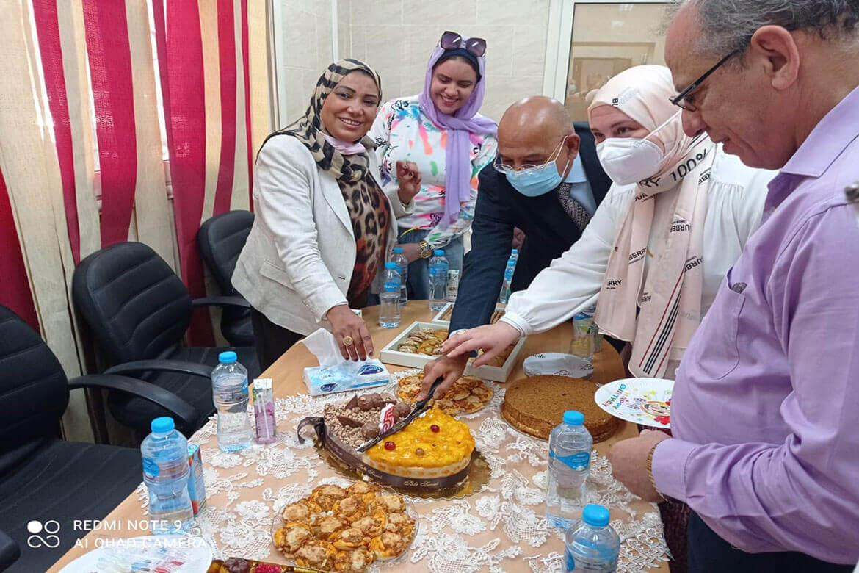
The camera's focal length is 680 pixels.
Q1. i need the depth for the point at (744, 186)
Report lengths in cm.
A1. Roughly 131.9 centimetres

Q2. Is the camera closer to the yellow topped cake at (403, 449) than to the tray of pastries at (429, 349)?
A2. Yep

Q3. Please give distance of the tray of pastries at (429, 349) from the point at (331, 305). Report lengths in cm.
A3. Roughly 26.2 centimetres

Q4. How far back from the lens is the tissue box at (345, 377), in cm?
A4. Roughly 147.6 centimetres

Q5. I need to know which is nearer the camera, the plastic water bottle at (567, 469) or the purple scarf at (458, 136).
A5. The plastic water bottle

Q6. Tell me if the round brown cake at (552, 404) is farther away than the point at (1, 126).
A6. Nope

